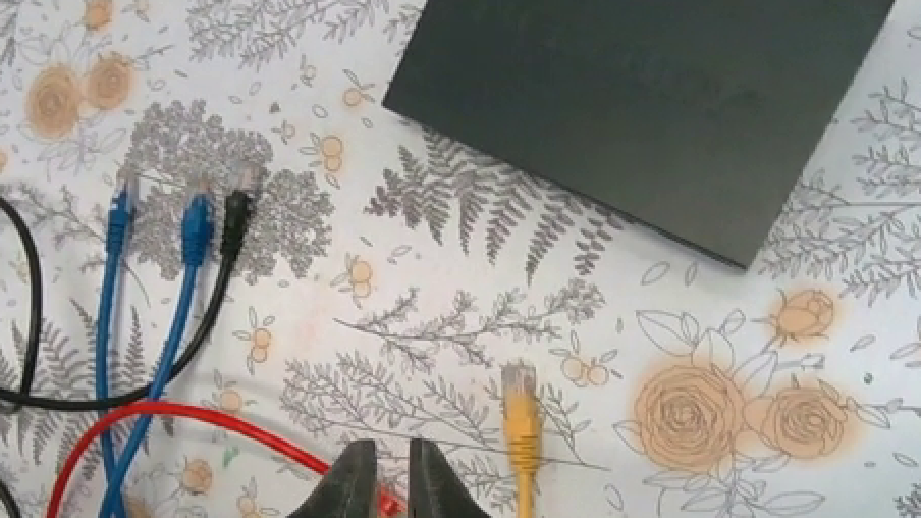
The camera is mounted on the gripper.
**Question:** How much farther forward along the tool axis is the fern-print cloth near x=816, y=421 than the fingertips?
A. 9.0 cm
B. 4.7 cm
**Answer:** A

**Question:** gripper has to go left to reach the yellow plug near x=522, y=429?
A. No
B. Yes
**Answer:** A

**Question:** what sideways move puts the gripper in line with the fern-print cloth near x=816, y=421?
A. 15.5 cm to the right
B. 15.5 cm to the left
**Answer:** A

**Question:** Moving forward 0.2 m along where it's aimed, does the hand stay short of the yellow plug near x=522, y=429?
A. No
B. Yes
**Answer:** A

